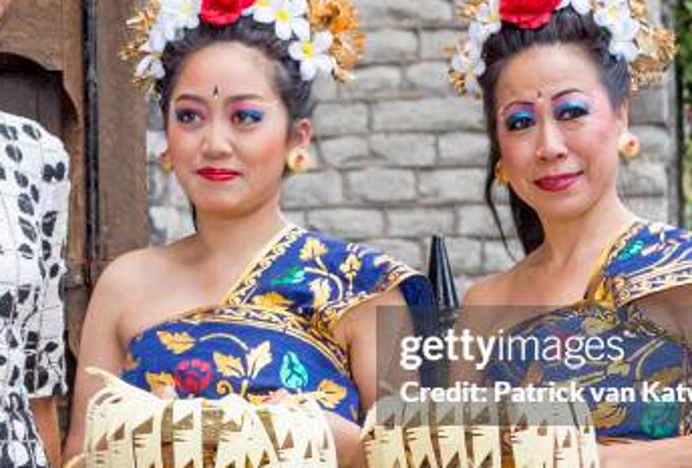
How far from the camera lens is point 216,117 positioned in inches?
98.0

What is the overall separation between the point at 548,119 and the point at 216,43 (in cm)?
59

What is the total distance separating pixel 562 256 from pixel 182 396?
70cm

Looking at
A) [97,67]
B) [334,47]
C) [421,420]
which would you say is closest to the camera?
[421,420]

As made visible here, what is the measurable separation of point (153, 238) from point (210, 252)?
1916mm

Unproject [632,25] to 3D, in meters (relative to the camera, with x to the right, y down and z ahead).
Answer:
(0.50, -0.36, 2.56)

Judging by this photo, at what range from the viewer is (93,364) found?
2535 millimetres

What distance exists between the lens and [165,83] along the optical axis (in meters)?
2.60

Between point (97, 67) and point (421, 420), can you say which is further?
point (97, 67)

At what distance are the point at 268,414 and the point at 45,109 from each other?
1.96m

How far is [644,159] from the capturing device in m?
5.55

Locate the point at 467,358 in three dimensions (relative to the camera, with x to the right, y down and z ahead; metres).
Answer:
(0.20, 0.21, 2.43)

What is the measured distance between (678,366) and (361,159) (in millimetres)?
3312

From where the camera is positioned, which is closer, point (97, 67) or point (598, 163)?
point (598, 163)

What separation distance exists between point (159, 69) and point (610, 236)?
841 mm

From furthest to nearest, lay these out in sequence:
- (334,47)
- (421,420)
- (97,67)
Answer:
1. (97,67)
2. (334,47)
3. (421,420)

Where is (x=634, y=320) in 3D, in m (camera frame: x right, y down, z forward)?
(0.46, 0.14, 2.38)

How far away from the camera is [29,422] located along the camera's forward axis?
2652 mm

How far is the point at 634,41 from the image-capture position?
257 centimetres

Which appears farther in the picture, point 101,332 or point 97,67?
point 97,67

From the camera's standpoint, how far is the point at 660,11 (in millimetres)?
5652

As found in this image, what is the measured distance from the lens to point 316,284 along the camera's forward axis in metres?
2.51

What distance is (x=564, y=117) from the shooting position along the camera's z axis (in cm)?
247
